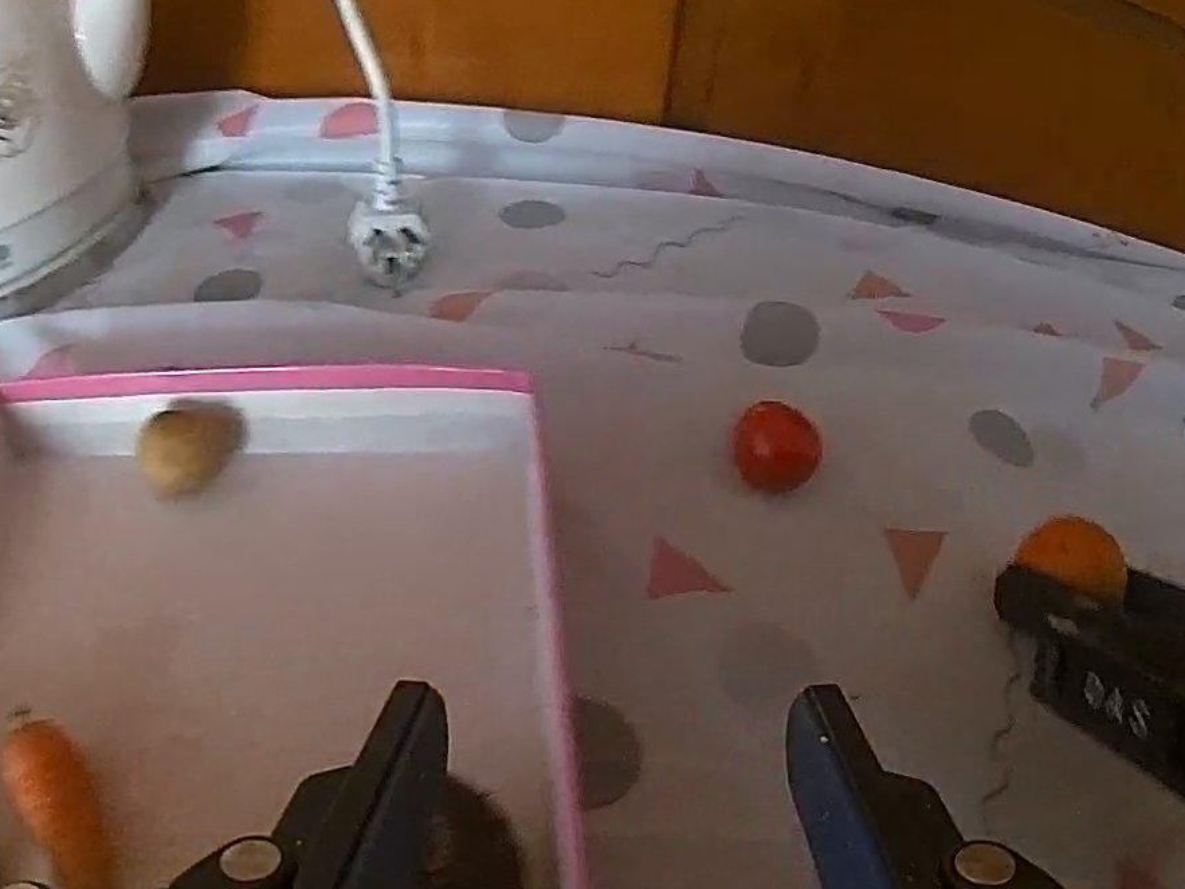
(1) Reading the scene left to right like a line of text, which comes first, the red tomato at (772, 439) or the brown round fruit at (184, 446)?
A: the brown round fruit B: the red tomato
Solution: A
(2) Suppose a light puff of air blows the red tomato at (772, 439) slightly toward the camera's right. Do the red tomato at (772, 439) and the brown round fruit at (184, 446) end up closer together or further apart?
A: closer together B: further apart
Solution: B
